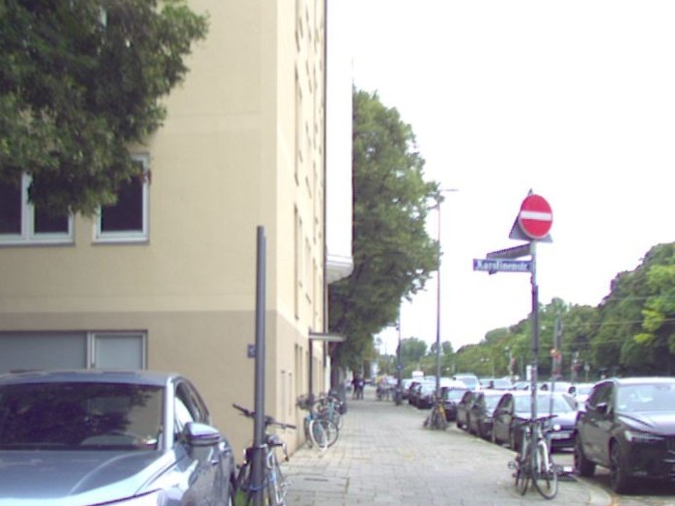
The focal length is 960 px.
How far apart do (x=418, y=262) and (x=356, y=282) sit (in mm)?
3463

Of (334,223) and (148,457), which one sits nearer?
(148,457)

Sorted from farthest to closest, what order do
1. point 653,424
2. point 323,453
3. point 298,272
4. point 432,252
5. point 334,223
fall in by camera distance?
point 432,252 > point 334,223 > point 298,272 > point 323,453 > point 653,424

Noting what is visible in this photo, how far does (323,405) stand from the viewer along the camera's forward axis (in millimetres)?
21189

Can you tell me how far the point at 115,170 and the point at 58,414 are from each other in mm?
4145

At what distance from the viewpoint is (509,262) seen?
13573mm

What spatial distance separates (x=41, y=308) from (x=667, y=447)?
947 centimetres

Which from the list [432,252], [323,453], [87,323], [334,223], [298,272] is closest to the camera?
[87,323]

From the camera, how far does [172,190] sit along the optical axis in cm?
1537

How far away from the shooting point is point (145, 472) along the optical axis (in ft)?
15.0

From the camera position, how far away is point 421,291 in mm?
58375

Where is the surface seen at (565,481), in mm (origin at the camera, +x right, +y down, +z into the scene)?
(3353, 3318, 14748)

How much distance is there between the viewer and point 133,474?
454 centimetres

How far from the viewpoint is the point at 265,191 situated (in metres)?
15.4

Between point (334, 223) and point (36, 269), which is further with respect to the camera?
point (334, 223)

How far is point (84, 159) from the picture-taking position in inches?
370

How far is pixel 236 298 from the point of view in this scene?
15.2 metres

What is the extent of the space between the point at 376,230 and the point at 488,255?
3930 cm

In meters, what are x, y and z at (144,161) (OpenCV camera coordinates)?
(-2.16, -0.99, 10.71)

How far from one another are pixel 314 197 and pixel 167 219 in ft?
47.1

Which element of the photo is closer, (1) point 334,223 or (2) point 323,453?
(2) point 323,453

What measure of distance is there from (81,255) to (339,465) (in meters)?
5.37

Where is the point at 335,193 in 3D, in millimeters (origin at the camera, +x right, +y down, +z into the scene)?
(-195, -2441, 42615)
